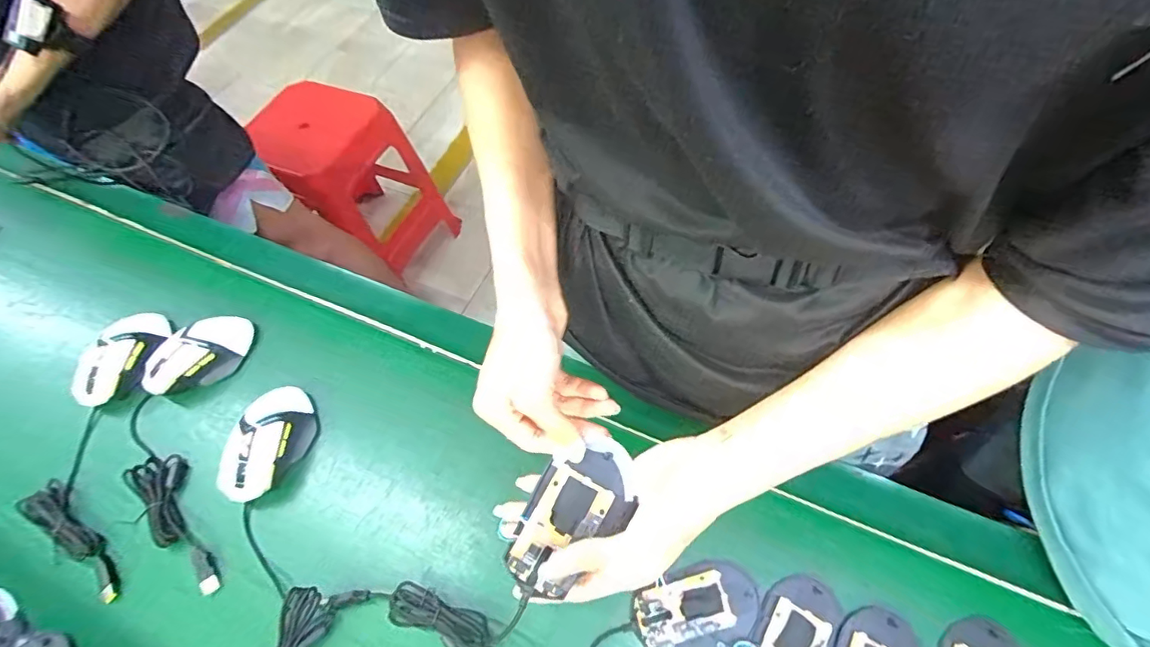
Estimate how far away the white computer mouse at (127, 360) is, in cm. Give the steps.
Edges: (157, 312), (78, 404)
Real size ≈ 14.2 cm
Size in pixels = √((157 - 78)² + (404 - 312)²) = 121 px
Focal length ≈ 530 px
Depth = focal length × real size / size in pixels = 530 × 14.2 / 121 = 62.2 cm
